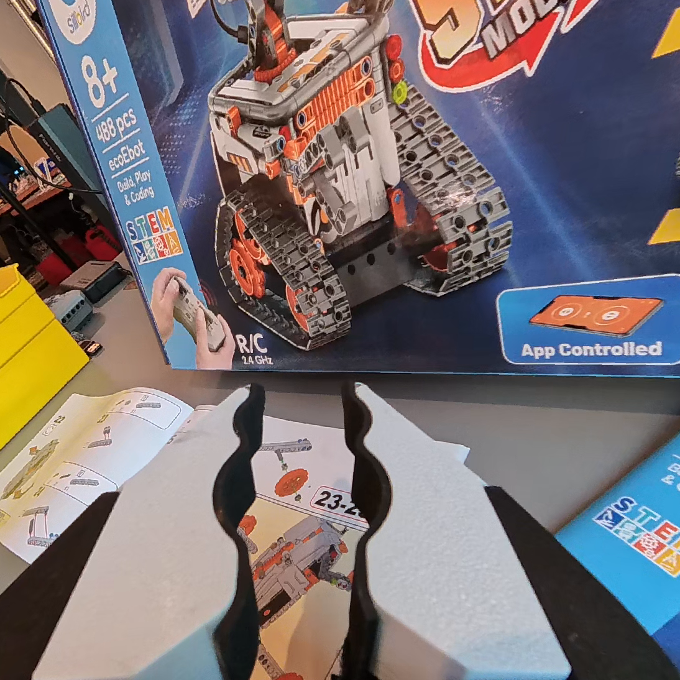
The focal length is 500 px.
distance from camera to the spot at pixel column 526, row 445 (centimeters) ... 18.3
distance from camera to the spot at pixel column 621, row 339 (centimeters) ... 15.8
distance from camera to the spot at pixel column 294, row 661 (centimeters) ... 15.0
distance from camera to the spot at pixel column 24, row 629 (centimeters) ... 6.0
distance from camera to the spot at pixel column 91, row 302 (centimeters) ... 62.5
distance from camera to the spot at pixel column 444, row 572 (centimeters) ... 7.3
